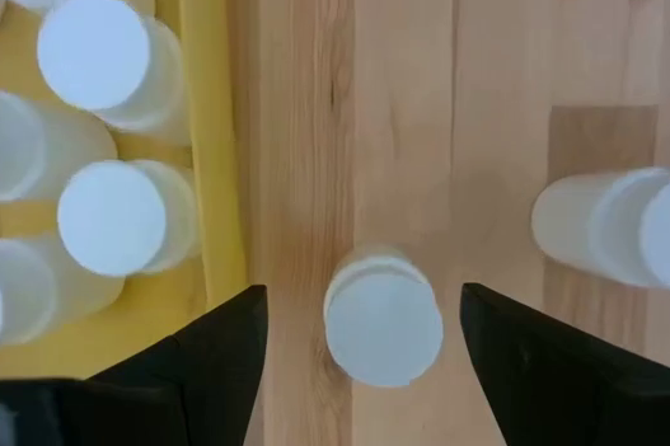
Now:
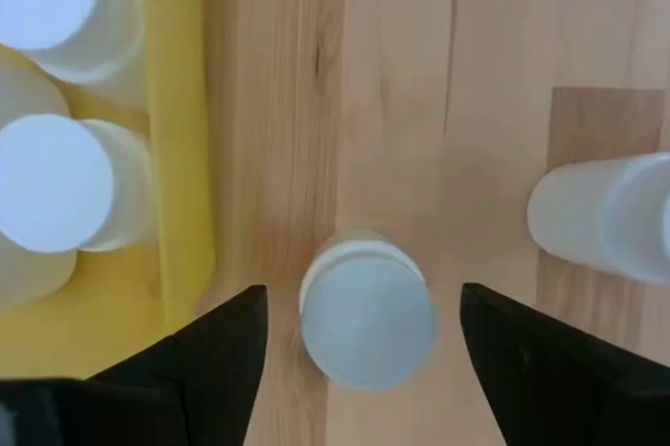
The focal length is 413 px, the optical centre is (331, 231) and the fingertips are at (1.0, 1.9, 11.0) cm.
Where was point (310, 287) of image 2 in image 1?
[333, 299]
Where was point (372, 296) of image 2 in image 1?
[386, 307]
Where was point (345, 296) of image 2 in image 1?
[363, 307]
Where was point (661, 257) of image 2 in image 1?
[642, 264]
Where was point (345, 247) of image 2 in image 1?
[362, 263]
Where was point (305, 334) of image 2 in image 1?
[329, 340]
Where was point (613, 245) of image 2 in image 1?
[603, 254]
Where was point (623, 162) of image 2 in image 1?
[612, 178]
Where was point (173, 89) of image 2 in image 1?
[210, 132]
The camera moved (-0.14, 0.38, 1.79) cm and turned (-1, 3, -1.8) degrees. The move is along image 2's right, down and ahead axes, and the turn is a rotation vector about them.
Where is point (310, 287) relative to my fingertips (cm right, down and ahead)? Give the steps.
Match in image 1: (333, 299)
Lens distortion: small
With the camera's turn undone = (333, 299) rotated by (1, -3, 1.8) degrees = (309, 291)
Shift in y = 291 − 287 = 4 px, too small to triangulate
Estimated depth ≈ 10.8 cm
Right of the camera = (x − centre x) × depth / focal length = (310 − 331) × 10.8 / 413 = -0.5 cm
Down from the camera = (y − centre y) × depth / focal length = (287 − 231) × 10.8 / 413 = 1.5 cm
Offset = (right, down, depth) − fingertips = (-0.5, 1.5, 10.8) − (1.0, 1.9, 11.0) = (-1.5, -0.4, -0.2) cm
Between the fingers? yes
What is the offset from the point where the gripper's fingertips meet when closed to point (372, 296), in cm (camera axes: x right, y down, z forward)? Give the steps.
Match in image 1: (386, 307)
Lens distortion: small
With the camera's turn undone = (386, 307) rotated by (1, -3, 1.8) degrees = (362, 301)
Shift in x = 362 − 372 = -10 px
Pixels from centre = 362 − 331 = 31 px
Depth = (focal length × move right − pixels from centre × move ahead) / shift = (413 × (-0.14) − 31 × 1.79) / (-10) = (-57.82 − 55.49) / (-10) = -113.31 / (-10) = 11.3 cm
Right of the camera = (x − centre x) × depth / focal length = (372 − 331) × 11.3 / 413 = 1.1 cm
Down from the camera = (y − centre y) × depth / focal length = (296 − 231) × 11.3 / 413 = 1.8 cm
Offset = (right, down, depth) − fingertips = (1.1, 1.8, 11.3) − (1.0, 1.9, 11.0) = (0.1, -0.1, 0.3) cm
Between the fingers? yes
